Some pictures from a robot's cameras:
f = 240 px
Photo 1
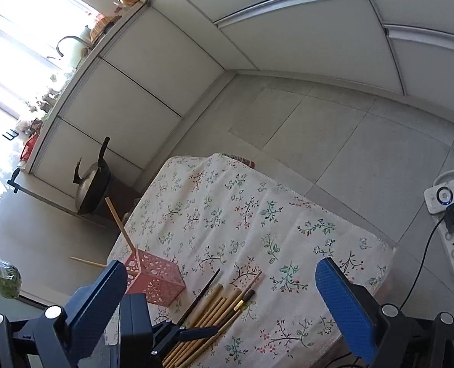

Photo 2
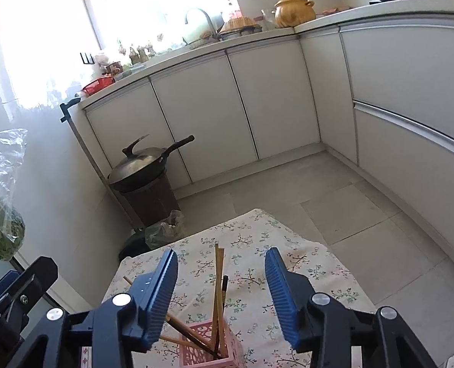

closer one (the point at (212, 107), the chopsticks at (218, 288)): the chopsticks at (218, 288)
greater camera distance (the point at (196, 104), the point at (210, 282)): the point at (196, 104)
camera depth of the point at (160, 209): 109.5 cm
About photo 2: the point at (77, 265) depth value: 68.7 cm
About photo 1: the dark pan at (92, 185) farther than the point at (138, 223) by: 34.8 cm
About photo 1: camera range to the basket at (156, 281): 37.5 cm
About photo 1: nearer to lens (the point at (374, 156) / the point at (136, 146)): the point at (374, 156)
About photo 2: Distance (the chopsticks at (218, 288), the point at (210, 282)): 20.1 cm
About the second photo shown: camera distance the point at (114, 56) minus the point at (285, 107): 20.7 cm
